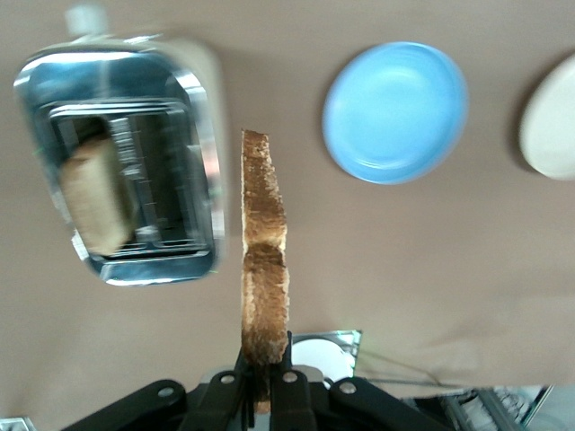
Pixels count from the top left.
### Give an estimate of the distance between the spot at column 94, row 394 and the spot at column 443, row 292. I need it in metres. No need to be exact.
0.78 meters.

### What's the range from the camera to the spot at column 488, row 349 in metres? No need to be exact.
0.83 meters.

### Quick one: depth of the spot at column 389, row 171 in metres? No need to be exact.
0.54 meters.

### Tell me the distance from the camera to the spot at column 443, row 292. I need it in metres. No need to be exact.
0.71 meters.

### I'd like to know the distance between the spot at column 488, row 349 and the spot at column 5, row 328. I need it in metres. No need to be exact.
1.02 meters.

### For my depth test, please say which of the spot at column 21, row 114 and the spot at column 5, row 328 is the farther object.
The spot at column 5, row 328.

